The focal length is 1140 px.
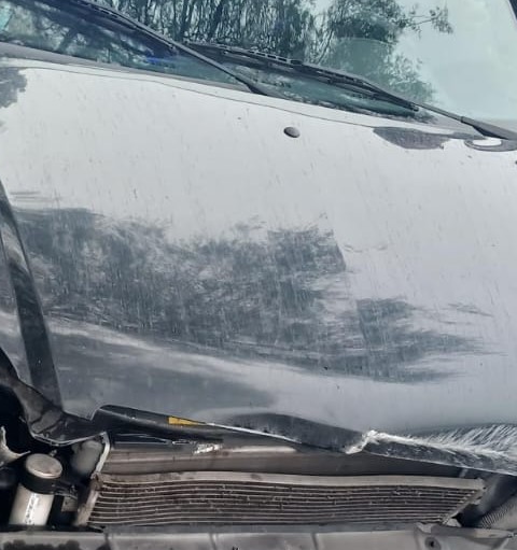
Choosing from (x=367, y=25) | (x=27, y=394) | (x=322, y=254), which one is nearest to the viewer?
(x=27, y=394)

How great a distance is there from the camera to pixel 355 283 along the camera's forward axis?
229 cm

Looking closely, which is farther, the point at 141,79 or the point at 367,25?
the point at 367,25

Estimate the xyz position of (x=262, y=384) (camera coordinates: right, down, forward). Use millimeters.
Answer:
(6, 193, 2043)

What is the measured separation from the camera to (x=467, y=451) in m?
2.19

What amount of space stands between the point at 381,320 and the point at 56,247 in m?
0.64

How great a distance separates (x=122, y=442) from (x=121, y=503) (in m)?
0.13

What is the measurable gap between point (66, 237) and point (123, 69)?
0.77m

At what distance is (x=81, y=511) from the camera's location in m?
2.09

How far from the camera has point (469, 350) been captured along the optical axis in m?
2.26

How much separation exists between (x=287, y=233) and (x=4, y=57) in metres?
0.84

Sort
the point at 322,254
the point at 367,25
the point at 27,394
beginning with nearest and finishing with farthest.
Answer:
the point at 27,394 → the point at 322,254 → the point at 367,25

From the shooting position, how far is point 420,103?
124 inches

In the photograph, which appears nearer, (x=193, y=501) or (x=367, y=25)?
(x=193, y=501)

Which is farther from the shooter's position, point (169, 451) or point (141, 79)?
point (141, 79)

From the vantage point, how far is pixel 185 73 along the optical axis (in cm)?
288

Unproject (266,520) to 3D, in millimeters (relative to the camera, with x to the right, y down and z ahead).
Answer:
(14, 477, 2266)

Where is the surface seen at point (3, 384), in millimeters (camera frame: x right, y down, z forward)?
(-438, 189, 1954)

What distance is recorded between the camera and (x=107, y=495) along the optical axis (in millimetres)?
2101

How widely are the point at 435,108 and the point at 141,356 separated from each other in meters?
1.49

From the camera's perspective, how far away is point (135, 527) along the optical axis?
84.4 inches

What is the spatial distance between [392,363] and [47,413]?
65 cm

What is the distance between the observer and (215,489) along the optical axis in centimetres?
219
